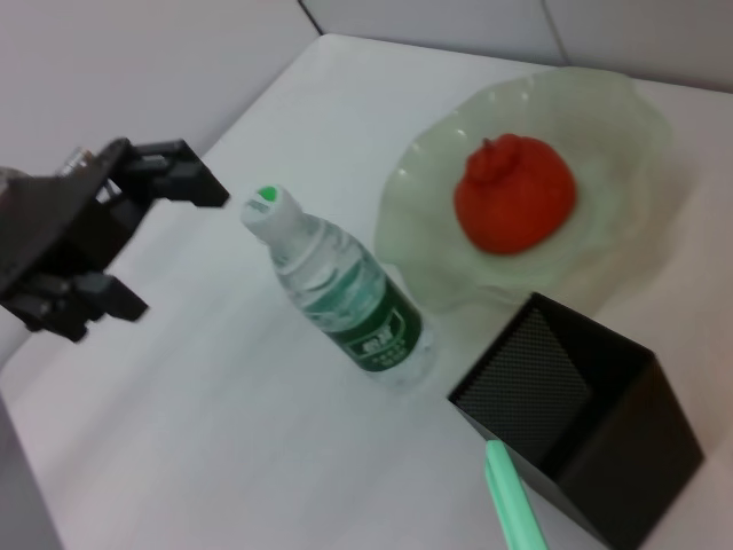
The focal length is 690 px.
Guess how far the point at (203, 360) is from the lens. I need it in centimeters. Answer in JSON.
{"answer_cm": 64.3}
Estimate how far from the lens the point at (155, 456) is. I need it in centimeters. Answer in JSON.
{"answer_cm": 59.7}
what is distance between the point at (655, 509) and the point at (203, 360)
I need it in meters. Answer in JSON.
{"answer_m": 0.418}
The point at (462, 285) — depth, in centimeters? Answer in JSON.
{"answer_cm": 51.5}
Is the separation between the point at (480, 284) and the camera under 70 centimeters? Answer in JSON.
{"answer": true}
